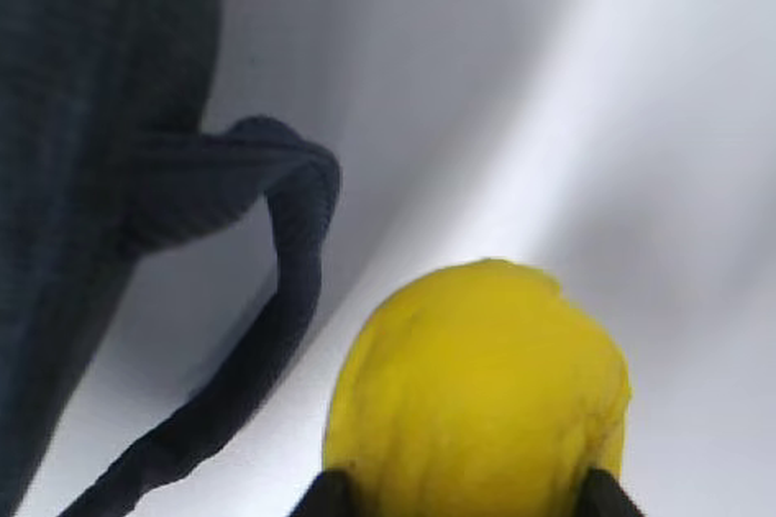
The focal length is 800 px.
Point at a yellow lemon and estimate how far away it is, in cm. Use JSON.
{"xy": [481, 396], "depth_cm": 10.8}
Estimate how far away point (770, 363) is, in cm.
21.2
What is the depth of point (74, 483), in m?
0.254
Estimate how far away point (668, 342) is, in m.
0.211
